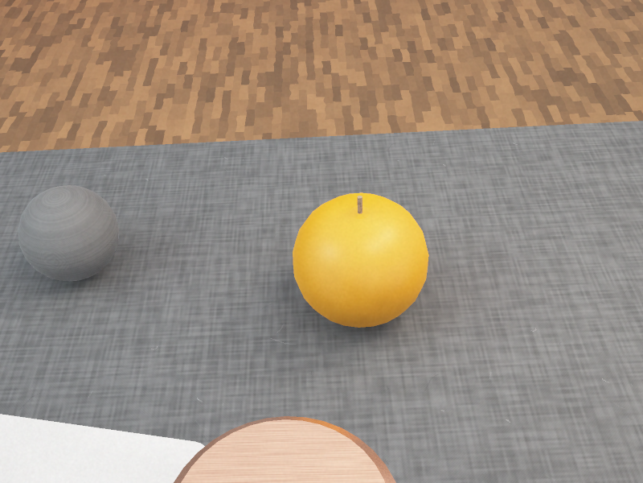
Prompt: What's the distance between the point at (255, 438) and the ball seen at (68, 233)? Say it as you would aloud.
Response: two hundred twenty-two millimetres

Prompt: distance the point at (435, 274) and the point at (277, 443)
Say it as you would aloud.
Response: two hundred twenty-six millimetres

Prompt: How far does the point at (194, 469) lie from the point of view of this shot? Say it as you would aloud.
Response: two hundred twenty-eight millimetres

